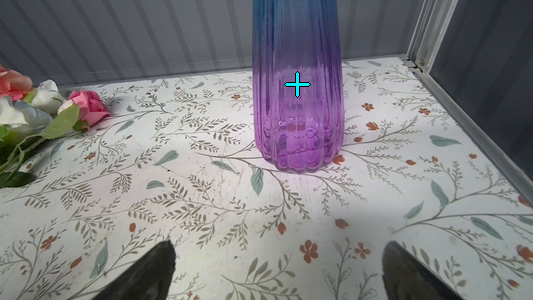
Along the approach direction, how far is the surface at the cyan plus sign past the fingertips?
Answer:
0.117 metres
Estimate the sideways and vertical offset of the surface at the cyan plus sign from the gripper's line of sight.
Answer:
0.019 metres right, 0.039 metres up
